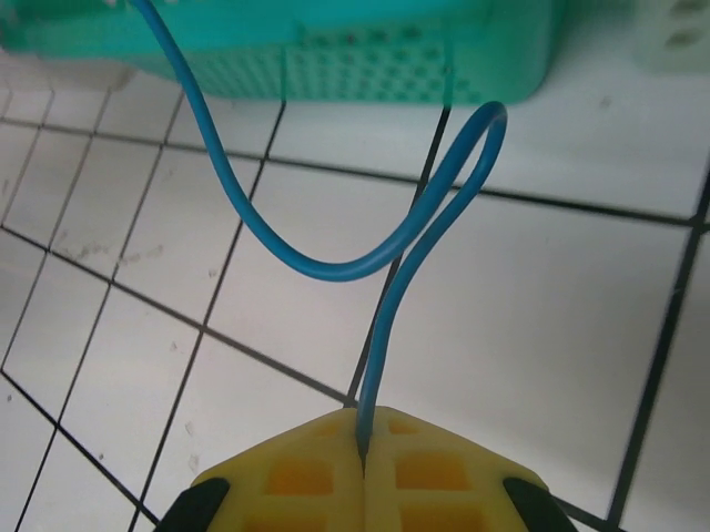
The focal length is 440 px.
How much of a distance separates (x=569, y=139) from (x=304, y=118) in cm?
13.5

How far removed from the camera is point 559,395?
0.15 meters

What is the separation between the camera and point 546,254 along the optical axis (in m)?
0.16

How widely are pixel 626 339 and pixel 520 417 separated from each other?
0.04 m

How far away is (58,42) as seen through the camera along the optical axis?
0.16m

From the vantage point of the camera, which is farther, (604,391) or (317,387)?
(317,387)

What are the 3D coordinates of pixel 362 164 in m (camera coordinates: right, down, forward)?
(0.004, -0.051, 0.211)

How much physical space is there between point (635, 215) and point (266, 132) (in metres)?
0.19

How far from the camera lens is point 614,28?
0.17m

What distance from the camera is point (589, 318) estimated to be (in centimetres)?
14.9

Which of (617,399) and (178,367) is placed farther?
(178,367)

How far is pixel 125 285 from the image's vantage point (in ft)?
0.93

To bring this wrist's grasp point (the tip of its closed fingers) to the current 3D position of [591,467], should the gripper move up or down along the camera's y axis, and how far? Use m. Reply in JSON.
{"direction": "down", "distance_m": 0.029}

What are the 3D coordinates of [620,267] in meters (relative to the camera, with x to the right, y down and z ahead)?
(0.090, -0.001, 0.148)

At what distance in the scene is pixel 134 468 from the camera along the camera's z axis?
0.790 ft

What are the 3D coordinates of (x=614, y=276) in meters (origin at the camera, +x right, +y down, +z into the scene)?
(0.088, 0.002, 0.148)

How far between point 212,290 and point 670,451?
0.21m

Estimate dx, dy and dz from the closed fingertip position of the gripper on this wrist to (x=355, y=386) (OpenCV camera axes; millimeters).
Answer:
(-2, 15, 93)

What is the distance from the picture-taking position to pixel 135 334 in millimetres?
267

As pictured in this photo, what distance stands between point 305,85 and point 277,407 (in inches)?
5.85

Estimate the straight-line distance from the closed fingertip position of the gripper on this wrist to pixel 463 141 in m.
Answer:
0.06

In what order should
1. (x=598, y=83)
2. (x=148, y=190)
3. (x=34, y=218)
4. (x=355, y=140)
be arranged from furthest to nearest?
(x=34, y=218) > (x=148, y=190) > (x=355, y=140) > (x=598, y=83)

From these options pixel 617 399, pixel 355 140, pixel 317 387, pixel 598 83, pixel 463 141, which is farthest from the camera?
pixel 355 140

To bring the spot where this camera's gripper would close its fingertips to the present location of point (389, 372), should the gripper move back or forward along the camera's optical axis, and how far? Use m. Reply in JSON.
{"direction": "forward", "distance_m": 0.087}

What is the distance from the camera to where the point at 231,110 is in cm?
27.0

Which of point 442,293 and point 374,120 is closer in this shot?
point 442,293

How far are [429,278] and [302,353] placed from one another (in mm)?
69
